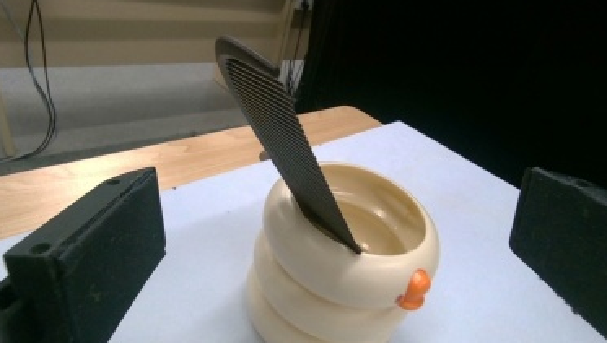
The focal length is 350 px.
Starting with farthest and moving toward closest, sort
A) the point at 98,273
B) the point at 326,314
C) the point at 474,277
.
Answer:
the point at 474,277, the point at 326,314, the point at 98,273

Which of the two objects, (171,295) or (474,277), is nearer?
(171,295)

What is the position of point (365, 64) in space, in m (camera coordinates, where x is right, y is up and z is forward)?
(0.242, 0.422, 1.391)

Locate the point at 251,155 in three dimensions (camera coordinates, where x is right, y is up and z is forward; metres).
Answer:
(-0.064, 0.020, 0.435)

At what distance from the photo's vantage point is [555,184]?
8.3cm

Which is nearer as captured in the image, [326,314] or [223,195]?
[326,314]

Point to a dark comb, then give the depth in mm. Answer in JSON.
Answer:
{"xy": [283, 142], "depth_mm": 131}

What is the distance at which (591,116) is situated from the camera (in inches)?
36.08

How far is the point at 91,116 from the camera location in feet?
5.424

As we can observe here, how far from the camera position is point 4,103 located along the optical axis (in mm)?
1274

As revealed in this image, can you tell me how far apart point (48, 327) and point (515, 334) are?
32.4cm

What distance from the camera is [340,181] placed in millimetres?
234

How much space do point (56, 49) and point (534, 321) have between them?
1.478 metres

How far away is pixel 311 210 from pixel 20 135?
169.9 cm

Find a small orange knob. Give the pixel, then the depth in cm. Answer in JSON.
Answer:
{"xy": [415, 290], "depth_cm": 17.2}

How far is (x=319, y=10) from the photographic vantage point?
1386 millimetres

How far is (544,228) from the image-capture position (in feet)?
0.281

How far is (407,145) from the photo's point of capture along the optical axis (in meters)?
0.517

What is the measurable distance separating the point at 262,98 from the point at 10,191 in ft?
0.997
